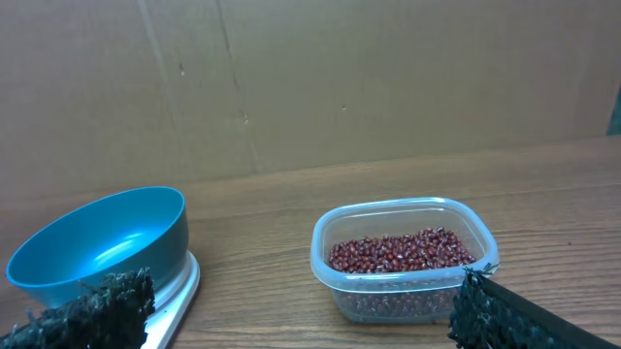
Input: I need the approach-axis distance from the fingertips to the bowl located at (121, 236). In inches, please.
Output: 10.1
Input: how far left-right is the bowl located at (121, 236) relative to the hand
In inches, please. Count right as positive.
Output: -9.5
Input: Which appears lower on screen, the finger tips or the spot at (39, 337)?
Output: the spot at (39, 337)
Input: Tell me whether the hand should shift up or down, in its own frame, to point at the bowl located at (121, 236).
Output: down
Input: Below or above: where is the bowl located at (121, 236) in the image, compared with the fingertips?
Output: above
